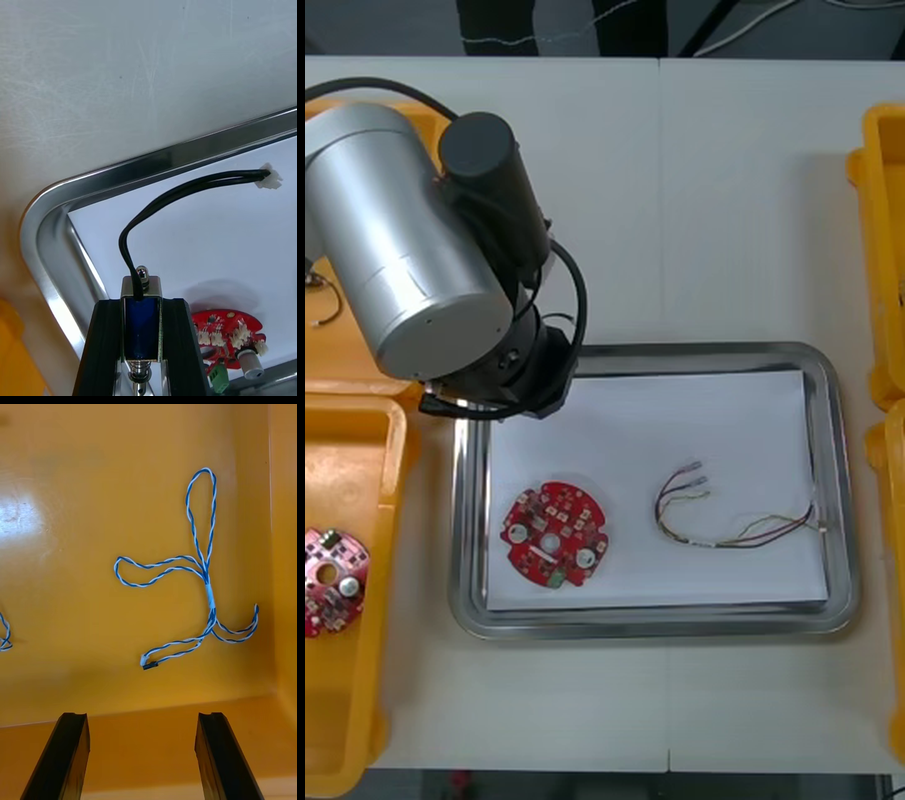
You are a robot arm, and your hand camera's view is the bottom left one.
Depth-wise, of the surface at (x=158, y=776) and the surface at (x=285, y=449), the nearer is the surface at (x=285, y=449).
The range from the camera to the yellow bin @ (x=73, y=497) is 0.163 meters.
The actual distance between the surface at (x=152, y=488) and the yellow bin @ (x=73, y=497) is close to 0.053 meters.
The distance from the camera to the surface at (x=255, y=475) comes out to 0.154 meters.
